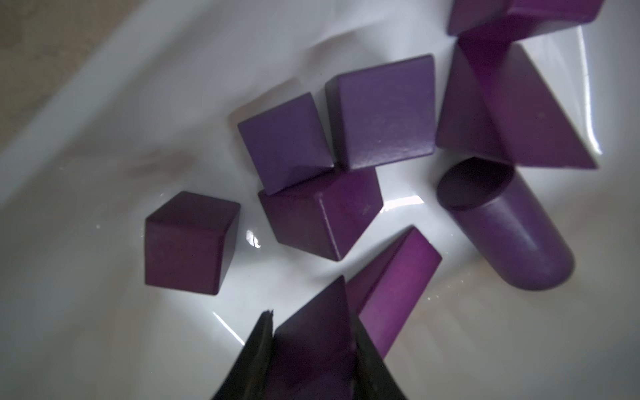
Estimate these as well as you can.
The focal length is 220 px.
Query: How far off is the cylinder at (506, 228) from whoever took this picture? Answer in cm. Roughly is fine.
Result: I'd estimate 9 cm.
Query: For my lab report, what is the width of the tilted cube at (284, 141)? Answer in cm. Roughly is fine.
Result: About 3 cm across.
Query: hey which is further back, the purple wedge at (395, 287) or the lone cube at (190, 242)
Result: The purple wedge.
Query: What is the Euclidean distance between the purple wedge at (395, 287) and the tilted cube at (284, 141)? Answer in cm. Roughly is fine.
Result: Straight line: 9 cm.
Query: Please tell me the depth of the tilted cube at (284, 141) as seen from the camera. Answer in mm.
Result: It's about 83 mm away.
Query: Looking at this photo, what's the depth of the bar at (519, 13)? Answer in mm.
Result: Approximately 65 mm.
